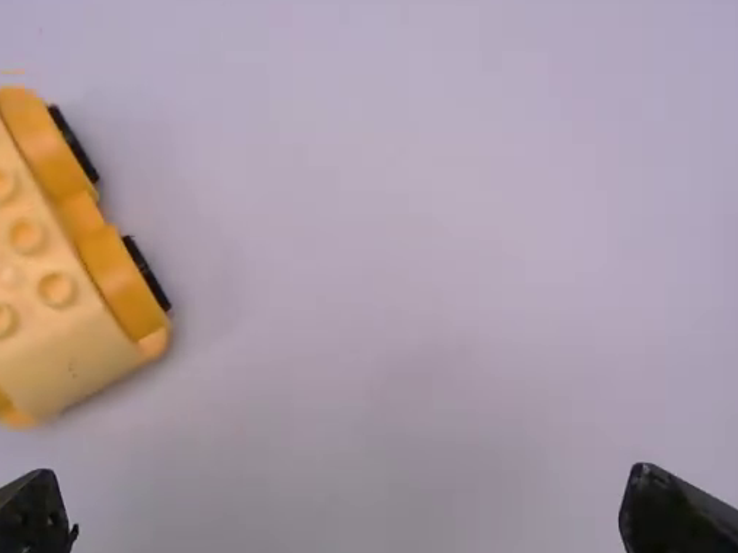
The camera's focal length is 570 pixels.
<question>Would moving the gripper ahead by 1 inch leave its fingertips short of the pale yellow top block at column 50, row 341? (Y/N)</question>
<answer>Y</answer>
<question>In this gripper-camera shot, is the yellow block build positioned more than 3 inches from the fingertips, measured point to point? (Y/N)</question>
<answer>Y</answer>
<question>Judging by the picture, is the pale yellow top block at column 50, row 341 right of the gripper or left of it?</question>
<answer>left</answer>
